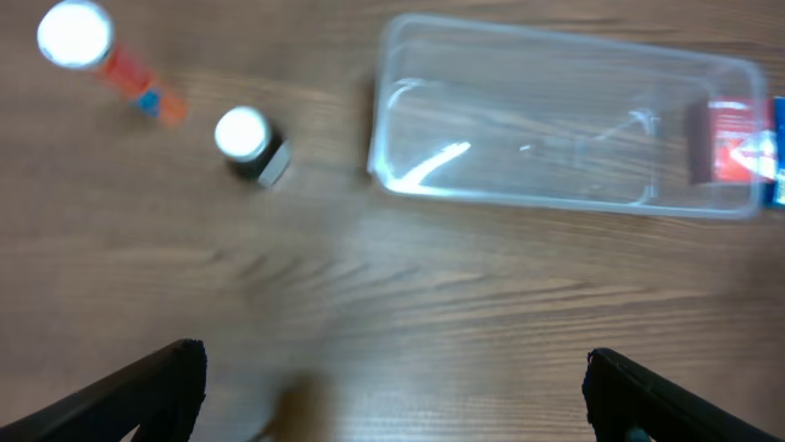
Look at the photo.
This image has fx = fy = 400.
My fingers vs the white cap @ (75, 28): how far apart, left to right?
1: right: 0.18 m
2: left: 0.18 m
2
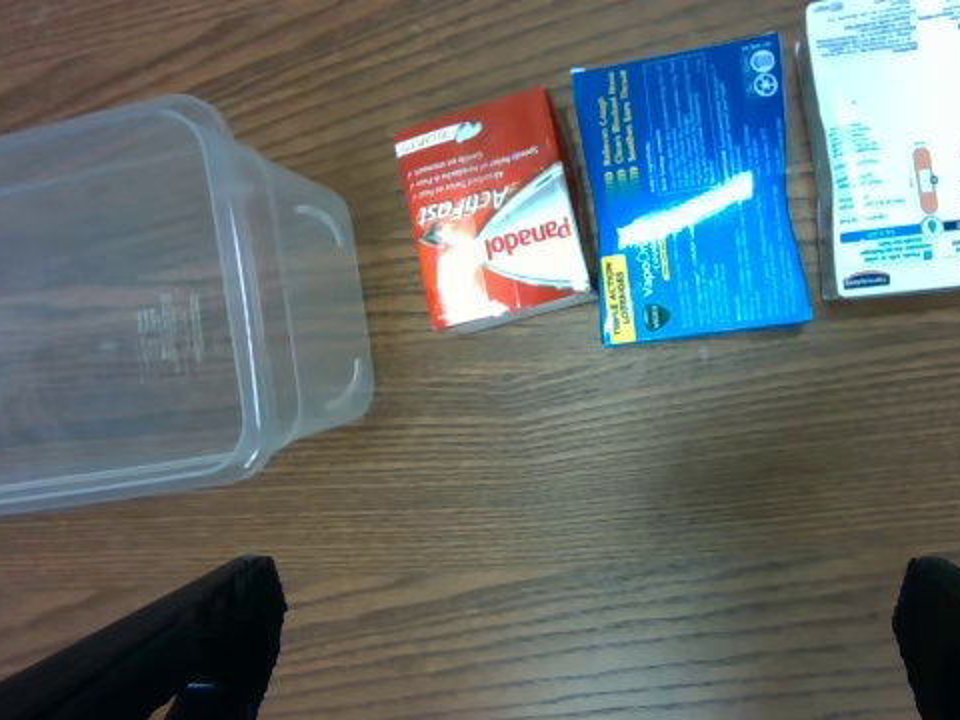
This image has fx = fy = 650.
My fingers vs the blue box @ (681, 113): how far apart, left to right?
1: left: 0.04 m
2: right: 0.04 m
2
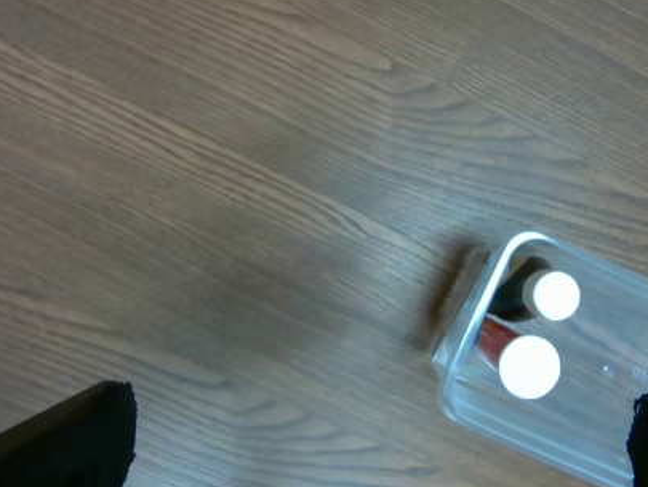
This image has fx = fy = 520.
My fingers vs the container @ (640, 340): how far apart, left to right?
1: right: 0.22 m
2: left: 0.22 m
1
